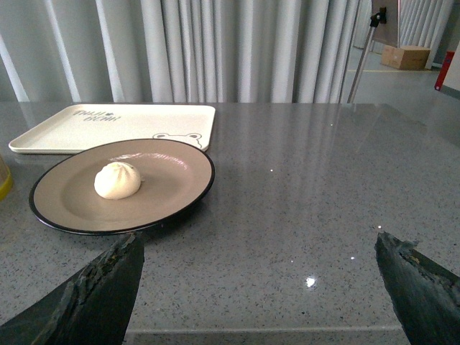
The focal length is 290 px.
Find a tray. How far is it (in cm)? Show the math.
Location: (86, 129)
Edges: (29, 129), (212, 129)
Apparent span = 212 - 29 = 183 px
Physical span ≈ 38.0 cm
Distance = focal length · physical span / apparent span = 290 · 38.0 / 183 = 60.2 cm
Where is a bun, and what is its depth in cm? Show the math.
Location: (118, 180)
Edges: (94, 188), (138, 173)
Apparent span = √((138 - 94)² + (188 - 173)²) = 46 px
Physical span ≈ 5.7 cm
Distance = focal length · physical span / apparent span = 290 · 5.7 / 46 = 35.9 cm
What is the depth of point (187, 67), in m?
0.754
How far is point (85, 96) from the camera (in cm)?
80.9
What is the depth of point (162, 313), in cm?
25.0
